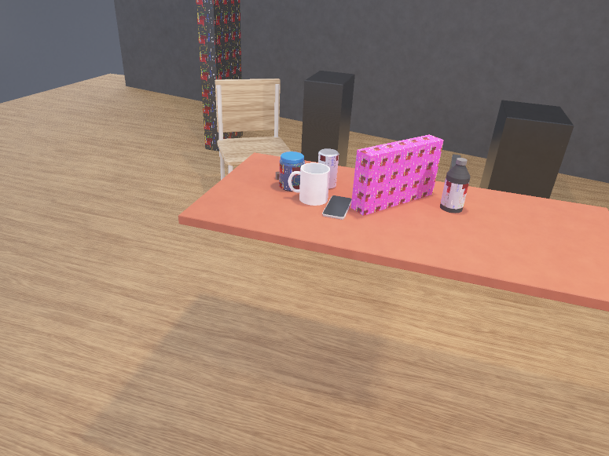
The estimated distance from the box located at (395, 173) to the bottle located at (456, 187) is 0.2 meters.
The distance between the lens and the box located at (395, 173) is 1.4 meters.
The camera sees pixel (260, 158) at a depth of 1.8 meters.
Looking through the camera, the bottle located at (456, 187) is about 1.4 meters away.
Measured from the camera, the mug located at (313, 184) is 1.4 meters away.
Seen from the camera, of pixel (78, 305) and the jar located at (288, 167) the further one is pixel (78, 305).
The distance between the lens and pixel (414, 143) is 1.4 meters.
